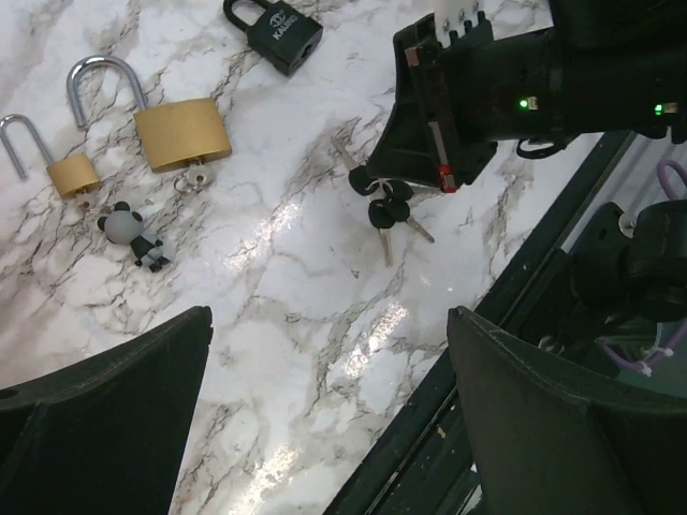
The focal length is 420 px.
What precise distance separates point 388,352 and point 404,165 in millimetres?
163

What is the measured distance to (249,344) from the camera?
1.124ft

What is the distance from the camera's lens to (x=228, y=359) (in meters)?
0.336

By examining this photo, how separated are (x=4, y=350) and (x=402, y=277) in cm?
31.3

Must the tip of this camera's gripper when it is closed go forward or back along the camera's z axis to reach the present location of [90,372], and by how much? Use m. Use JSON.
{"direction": "back", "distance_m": 0.062}

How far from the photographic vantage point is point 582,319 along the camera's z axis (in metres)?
0.422

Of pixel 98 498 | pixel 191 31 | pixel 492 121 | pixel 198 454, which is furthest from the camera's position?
pixel 191 31

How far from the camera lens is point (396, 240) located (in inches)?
15.54

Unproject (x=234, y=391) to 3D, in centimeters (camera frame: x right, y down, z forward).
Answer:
(-8.9, 10.2, 33.3)

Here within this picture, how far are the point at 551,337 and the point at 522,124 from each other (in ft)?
0.857

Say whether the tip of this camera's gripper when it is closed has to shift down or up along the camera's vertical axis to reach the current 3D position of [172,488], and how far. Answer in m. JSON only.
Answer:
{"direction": "down", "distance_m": 0.045}

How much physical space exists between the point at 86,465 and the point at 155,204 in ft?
0.981

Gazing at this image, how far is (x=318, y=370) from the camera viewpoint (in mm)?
353

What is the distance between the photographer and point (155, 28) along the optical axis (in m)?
0.371

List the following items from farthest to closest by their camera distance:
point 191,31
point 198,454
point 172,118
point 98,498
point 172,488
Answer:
point 191,31 > point 172,118 > point 198,454 > point 172,488 > point 98,498

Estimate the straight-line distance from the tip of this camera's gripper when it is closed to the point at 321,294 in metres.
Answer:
0.218

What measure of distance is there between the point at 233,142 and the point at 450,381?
0.955 ft

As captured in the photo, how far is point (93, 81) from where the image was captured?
0.348 metres

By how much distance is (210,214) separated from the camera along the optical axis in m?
0.354

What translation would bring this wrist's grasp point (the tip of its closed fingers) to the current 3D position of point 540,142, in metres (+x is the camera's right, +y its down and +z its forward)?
(0.115, -0.086, 0.084)

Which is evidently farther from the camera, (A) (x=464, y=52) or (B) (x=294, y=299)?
(B) (x=294, y=299)

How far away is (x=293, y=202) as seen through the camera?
0.375m

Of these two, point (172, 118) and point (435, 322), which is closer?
point (172, 118)

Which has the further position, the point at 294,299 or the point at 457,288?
the point at 457,288

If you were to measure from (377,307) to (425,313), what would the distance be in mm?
47

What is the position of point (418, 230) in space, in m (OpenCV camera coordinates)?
(0.068, -0.031, 0.401)

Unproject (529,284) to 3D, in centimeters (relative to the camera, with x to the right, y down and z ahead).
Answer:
(18.6, 2.3, 42.5)
